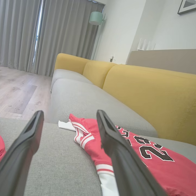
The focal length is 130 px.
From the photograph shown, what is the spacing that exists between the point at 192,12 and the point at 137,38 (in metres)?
0.593

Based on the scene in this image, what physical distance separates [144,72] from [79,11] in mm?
3008

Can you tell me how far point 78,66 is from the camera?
278.8 centimetres

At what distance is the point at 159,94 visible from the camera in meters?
0.934

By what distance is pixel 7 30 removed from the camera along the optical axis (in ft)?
9.368

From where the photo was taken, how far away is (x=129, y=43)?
2.014m

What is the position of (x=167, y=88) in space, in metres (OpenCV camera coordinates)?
(0.409, -0.056, 0.894)

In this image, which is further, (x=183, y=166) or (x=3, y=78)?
(x=3, y=78)

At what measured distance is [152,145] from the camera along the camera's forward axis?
0.412 metres

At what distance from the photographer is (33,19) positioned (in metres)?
3.000

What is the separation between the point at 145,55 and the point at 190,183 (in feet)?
5.092

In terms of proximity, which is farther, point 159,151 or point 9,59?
point 9,59

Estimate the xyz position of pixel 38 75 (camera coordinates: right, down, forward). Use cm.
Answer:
(-147.0, -58.0, 315.2)

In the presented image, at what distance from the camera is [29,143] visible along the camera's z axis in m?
0.064

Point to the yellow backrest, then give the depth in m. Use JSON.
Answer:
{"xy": [167, 95], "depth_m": 0.880}

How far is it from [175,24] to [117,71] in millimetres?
877

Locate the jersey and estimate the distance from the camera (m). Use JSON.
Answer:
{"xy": [181, 174], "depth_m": 0.341}

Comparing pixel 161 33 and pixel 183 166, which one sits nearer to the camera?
pixel 183 166

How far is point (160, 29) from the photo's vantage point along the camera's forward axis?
191.7 cm
